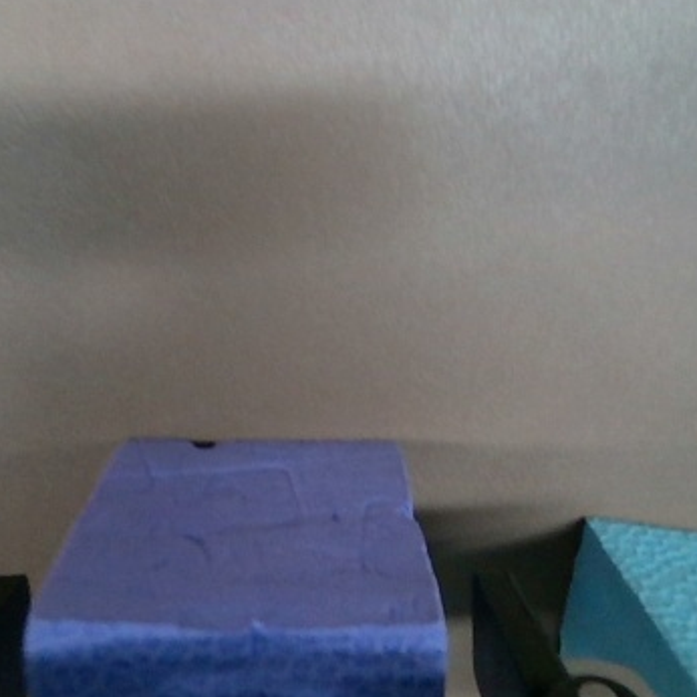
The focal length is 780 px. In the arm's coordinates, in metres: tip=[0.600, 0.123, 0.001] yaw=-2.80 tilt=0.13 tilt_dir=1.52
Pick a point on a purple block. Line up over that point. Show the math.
Purple block: at (236, 601)
Spot straight below the gripper: (255, 577)
Offset right in the image ≈ 0.003 m
Offset up in the image ≈ 0.027 m (measured in the arm's xy plane; from this camera angle, the point appears below the landing spot)
Image right, in the arm's axes = (cos(yaw), sin(yaw)) = (cos(-2.80), sin(-2.80)) = (-0.942, -0.335)
Image up, in the arm's axes = (-sin(yaw), cos(yaw)) = (0.335, -0.942)
Move = offset right × image right + offset up × image up = 0.003 × (-0.942, -0.335) + 0.027 × (0.335, -0.942) = (0.006, -0.026) m
Goal = tip + move = (0.600, 0.123) + (0.006, -0.026) = (0.606, 0.097) m
Distance to move = √(0.006² + (-0.026)²) = 0.027 m
Lined up before moving (within 0.02 m)? 0.027 ≥ 0.02, so no
